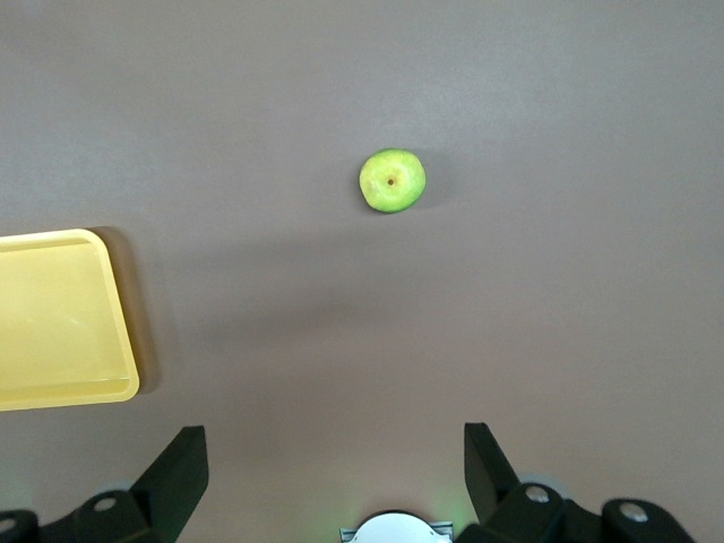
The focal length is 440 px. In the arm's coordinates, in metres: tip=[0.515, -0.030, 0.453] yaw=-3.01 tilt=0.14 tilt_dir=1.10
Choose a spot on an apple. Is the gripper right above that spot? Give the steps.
Apple: pixel (393, 180)
Where the gripper would land: (379, 242)
Error right in the image ~ 0.018 m
Error up in the image ~ 0.084 m
Image right, in the arm's axes = (cos(yaw), sin(yaw)) = (cos(-3.01), sin(-3.01)) = (-0.991, -0.131)
Image up, in the arm's axes = (-sin(yaw), cos(yaw)) = (0.131, -0.991)
Move = error right * image right + error up * image up = 0.018 * (-0.991, -0.131) + 0.084 * (0.131, -0.991) = (-0.007, -0.086) m
Goal = tip + move = (0.515, -0.030) + (-0.007, -0.086) = (0.508, -0.116) m
Distance to move = sqrt((-0.007)**2 + (-0.086)**2) = 0.086 m
Lined up (within 0.02 m)? 0.086 >= 0.02, so no
